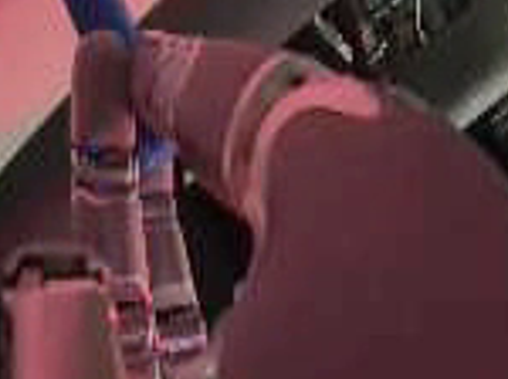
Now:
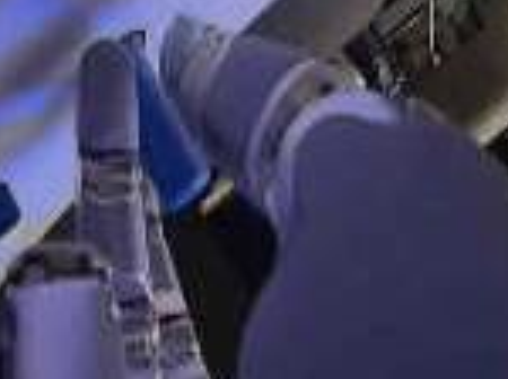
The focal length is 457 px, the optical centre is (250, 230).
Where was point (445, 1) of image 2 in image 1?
out of view
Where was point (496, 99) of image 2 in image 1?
[478, 78]
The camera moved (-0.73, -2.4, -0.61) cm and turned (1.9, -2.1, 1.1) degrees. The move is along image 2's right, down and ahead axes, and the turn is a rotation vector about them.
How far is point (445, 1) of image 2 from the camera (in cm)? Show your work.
Same point in image 1: out of view, so can't triangulate
Depth: about 128.6 cm
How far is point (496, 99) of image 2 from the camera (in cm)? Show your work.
Same point in image 1: (478, 78)
Lens distortion: too large to triangulate
Depth: about 131.4 cm
